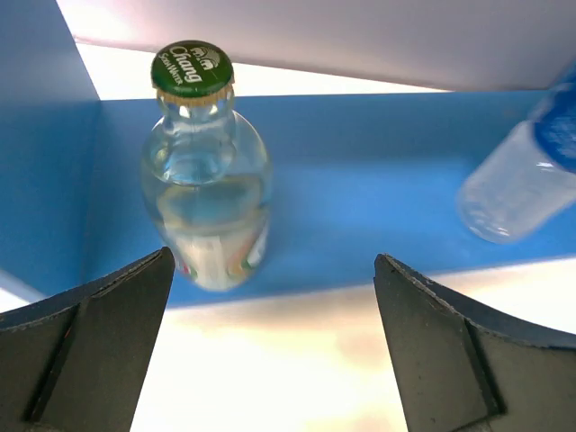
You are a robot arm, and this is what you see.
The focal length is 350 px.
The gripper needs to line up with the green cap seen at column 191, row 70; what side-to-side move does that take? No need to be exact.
left: 3 cm
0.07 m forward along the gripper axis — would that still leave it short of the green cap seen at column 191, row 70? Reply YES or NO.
NO
